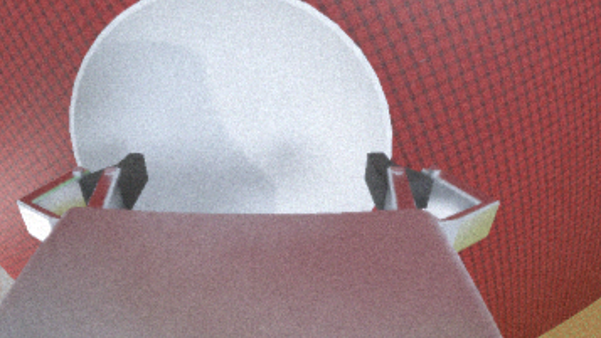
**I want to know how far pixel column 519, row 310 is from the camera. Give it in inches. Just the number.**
14.0

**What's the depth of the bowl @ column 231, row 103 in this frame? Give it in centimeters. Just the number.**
20.8

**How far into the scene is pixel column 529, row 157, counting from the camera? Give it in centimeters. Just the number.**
24.2

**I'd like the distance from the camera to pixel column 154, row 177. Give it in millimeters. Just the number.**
224

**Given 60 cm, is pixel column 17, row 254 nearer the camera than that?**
Yep

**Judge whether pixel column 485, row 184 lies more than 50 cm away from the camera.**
Nope

